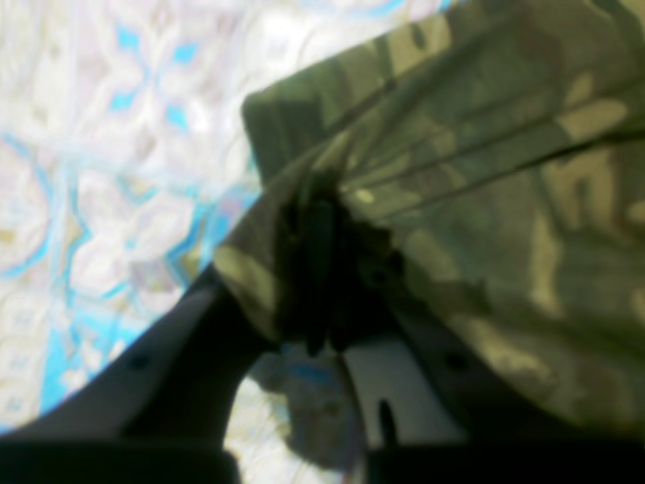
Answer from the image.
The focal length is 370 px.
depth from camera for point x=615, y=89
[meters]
0.139 meters
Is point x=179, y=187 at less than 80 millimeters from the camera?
nope
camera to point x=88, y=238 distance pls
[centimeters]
20.5 centimeters
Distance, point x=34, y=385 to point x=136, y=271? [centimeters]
10.9 centimeters
